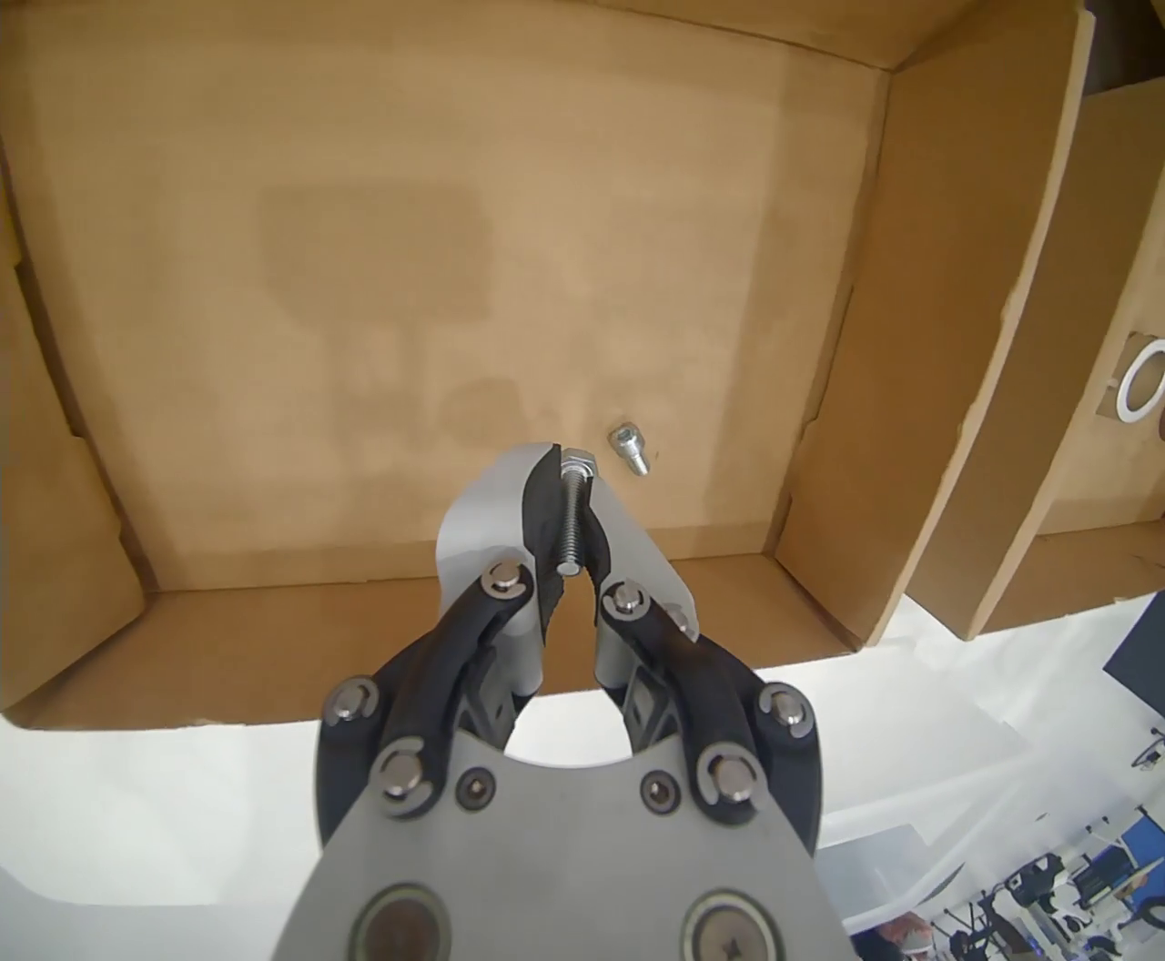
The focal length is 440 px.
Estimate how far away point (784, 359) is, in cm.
18.0
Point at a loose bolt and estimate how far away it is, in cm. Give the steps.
Pixel: (628, 450)
Endpoints: (617, 425), (647, 474)
Apparent size = √((647 - 617)² + (474 - 425)²) = 57 px
Real size ≈ 2.4 cm
Distance = focal length · real size / apparent size = 440 · 2.4 / 57 = 18.5 cm
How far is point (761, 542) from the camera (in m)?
0.220
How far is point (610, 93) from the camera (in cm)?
13.0
